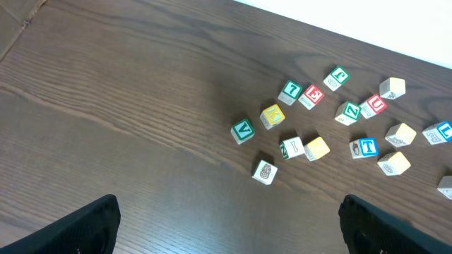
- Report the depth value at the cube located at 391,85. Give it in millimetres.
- 433 millimetres
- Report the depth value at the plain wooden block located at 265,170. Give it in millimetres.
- 373 millimetres
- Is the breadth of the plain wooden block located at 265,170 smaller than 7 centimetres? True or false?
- true
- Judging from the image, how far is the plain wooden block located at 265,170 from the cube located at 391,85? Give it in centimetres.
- 29.8 centimetres
